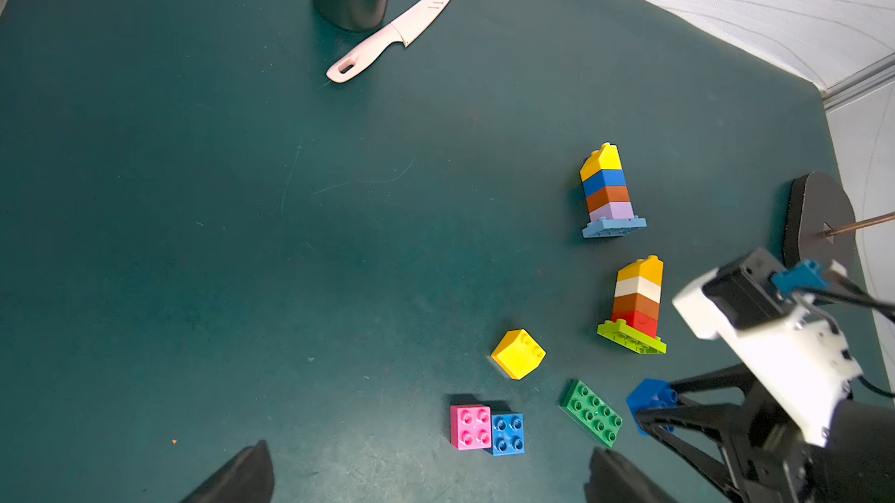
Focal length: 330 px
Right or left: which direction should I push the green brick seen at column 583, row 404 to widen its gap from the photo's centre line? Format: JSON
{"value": "right"}
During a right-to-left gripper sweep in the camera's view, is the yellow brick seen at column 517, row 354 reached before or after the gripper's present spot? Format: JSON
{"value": "before"}
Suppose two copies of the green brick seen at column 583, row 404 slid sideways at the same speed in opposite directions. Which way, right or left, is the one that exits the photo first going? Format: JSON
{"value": "right"}
